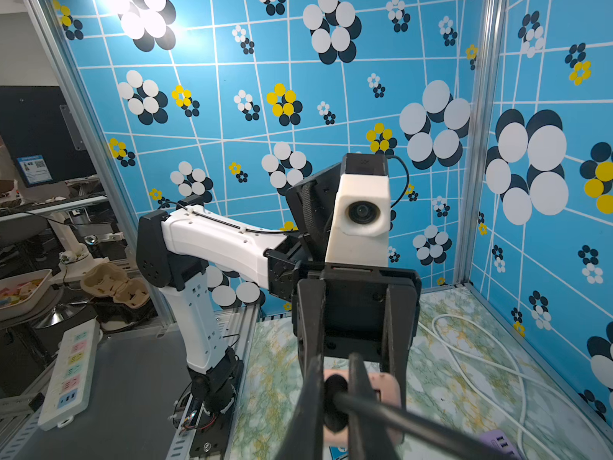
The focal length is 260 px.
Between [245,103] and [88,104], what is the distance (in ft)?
1.29

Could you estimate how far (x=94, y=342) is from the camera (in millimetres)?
815

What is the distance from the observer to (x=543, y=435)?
0.46 meters

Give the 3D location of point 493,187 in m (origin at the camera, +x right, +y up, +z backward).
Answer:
(0.532, 0.112, -0.692)

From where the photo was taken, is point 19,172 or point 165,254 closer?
point 165,254

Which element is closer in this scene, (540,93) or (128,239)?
(540,93)

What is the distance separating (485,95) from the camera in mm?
650

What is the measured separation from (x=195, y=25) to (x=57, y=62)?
332mm

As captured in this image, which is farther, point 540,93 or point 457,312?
point 457,312

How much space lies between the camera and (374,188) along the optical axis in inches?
6.18

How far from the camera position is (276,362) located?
2.263 ft

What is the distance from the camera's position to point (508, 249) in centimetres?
66.5

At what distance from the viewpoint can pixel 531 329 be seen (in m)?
0.62

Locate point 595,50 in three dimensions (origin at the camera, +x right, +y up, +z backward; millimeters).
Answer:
(511, 296, -410)

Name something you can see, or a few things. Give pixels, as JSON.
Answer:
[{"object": "pinkish cube charger", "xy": [389, 388]}]

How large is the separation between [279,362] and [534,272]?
672 millimetres

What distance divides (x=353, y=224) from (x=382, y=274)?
5.4 centimetres

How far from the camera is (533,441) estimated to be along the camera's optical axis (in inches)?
17.88
